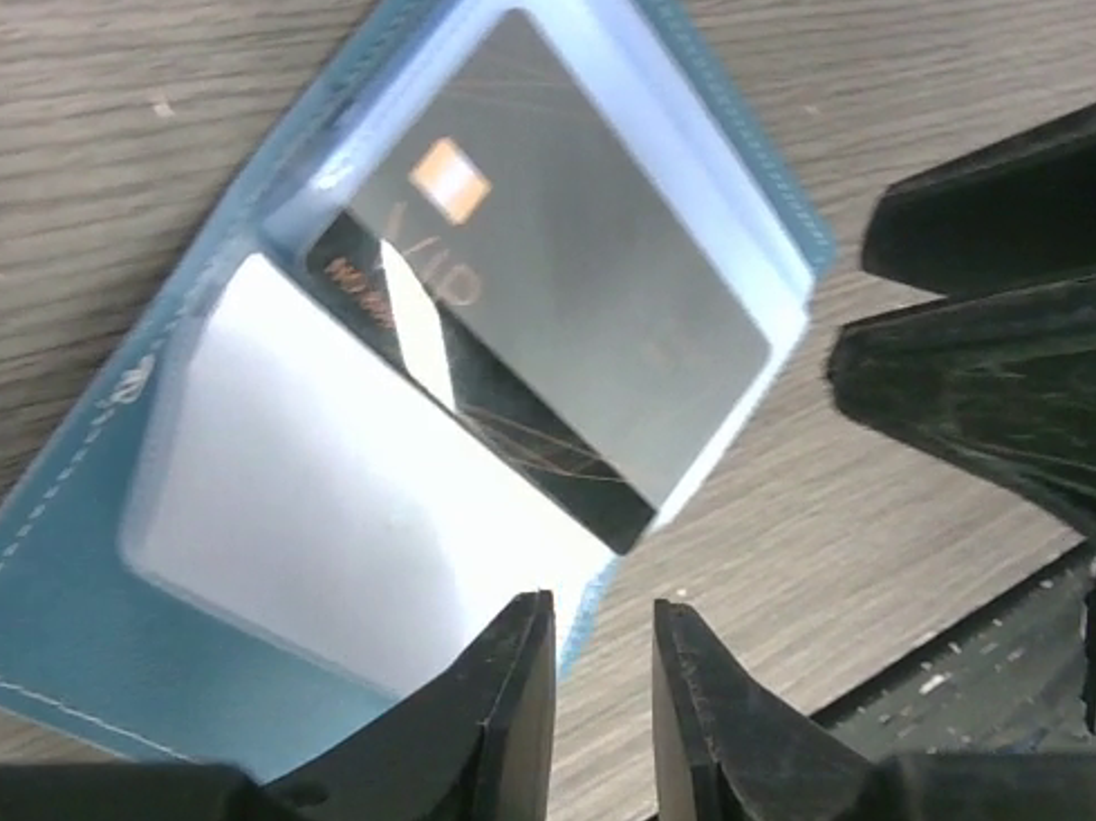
(1) Ignore everything else; how wide is the black credit card @ (514, 268)? (in centimeters) Round it.
Solution: Side to side, the width of the black credit card @ (514, 268) is about 5 cm.
(2) How far is the black credit card @ (514, 268) from me, looking through this camera? (in centimeters) Round it.
Solution: The camera sees the black credit card @ (514, 268) at a depth of 16 cm.
